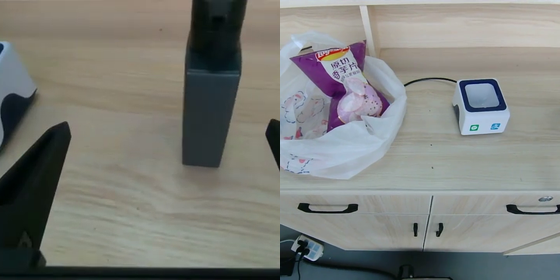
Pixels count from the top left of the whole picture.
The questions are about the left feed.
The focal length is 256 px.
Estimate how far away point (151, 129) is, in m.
0.266
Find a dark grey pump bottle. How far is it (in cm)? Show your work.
Position in the image: (213, 101)
Endpoints: (184, 80), (238, 84)
Span in the image = sqrt((238 - 184)^2 + (84 - 80)^2) = 54 px
Real span: about 3.3 cm
Depth = focal length * real span / span in the image = 256 * 3.3 / 54 = 15.6 cm
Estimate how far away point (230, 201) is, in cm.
21.2
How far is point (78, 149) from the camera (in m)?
0.254
